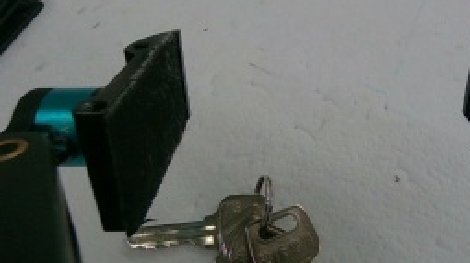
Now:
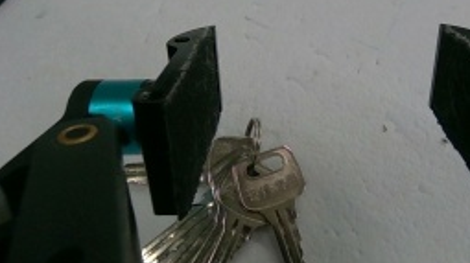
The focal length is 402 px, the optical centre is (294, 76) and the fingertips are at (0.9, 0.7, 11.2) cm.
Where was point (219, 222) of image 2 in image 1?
out of view
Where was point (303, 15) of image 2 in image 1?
[308, 59]
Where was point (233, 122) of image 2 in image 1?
[242, 177]
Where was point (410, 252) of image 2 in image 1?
out of view
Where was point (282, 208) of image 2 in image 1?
out of view
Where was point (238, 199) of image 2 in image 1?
out of view
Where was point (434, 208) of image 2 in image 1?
out of view
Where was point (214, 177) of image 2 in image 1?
[225, 239]
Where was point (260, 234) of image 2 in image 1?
out of view
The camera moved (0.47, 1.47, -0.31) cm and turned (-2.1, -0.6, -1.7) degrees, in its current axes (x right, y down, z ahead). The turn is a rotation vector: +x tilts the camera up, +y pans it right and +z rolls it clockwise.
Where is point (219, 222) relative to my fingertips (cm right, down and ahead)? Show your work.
Same point in image 1: out of view, so can't triangulate
Estimated depth ≈ 13.6 cm
Right of the camera = (x - centre x) * depth / focal length = (219 - 294) * 13.6 / 402 = -2.5 cm
Down from the camera = (y - centre y) * depth / focal length = (222 - 76) * 13.6 / 402 = 4.9 cm
Offset = (right, down, depth) - fingertips = (-2.5, 4.9, 13.6) - (0.9, 0.7, 11.2) = (-3.4, 4.2, 2.4) cm
Between the fingers? no
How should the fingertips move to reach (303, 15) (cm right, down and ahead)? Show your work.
Same point in image 1: (308, 59)
Lens distortion: small
With the camera's turn undone = (308, 59) rotated by (2.1, 0.6, 1.7) degrees = (313, 45)
Parallax in y = 45 - 15 = 30 px
Pixels from centre = 45 - 76 = -31 px
Depth = (focal length * move down - pixels from centre * move ahead) / parallax = (402 * 1.47 - (-31) * (-0.31)) / 30 = (590.94 - 9.61) / 30 = 581.33 / 30 = 19.4 cm
Right of the camera = (x - centre x) * depth / focal length = (303 - 294) * 19.4 / 402 = 0.4 cm
Down from the camera = (y - centre y) * depth / focal length = (15 - 76) * 19.4 / 402 = -2.9 cm
Offset = (right, down, depth) - fingertips = (0.4, -2.9, 19.4) - (0.9, 0.7, 11.2) = (-0.5, -3.6, 8.2) cm
Between the fingers? no
